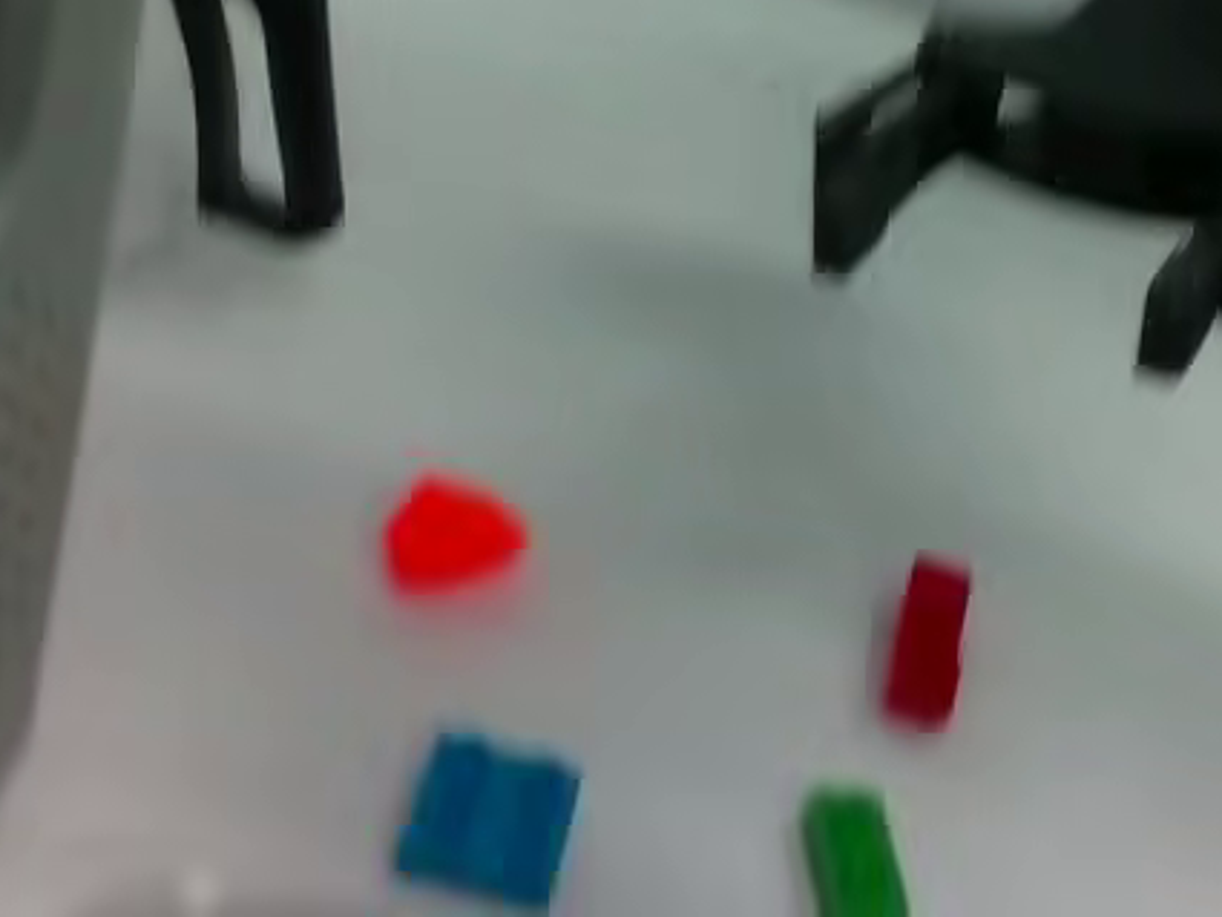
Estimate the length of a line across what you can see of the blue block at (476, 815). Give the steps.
Real size: about 3.0 cm
Edges: (414, 800), (565, 838)
Size in the image = sqrt((565 - 414)^2 + (838 - 800)^2) = 156 px
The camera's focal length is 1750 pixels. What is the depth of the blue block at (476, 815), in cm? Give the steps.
Distance from the camera = focal length * real size / size in the image = 1750 * 3.0 / 156 = 33.7 cm
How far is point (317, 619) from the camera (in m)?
0.40
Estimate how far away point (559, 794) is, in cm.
35.3
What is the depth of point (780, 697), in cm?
41.2
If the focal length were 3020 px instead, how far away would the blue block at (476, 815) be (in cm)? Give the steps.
Distance from the camera = focal length * real size / size in the image = 3020 * 3.0 / 156 = 58.1 cm
